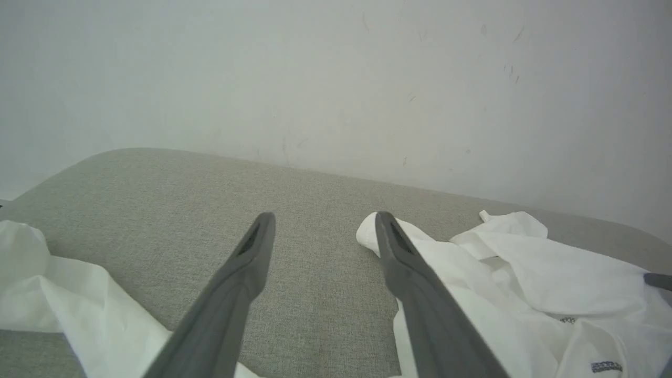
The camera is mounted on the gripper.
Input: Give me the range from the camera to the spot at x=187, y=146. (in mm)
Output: 556 mm
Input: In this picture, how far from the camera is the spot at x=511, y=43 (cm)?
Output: 43.7 cm
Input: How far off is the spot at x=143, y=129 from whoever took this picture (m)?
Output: 0.535 m
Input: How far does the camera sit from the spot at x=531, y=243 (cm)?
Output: 26.0 cm
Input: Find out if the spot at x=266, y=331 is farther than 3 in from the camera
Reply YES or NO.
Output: YES
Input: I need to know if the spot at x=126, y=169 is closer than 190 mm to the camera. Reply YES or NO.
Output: NO
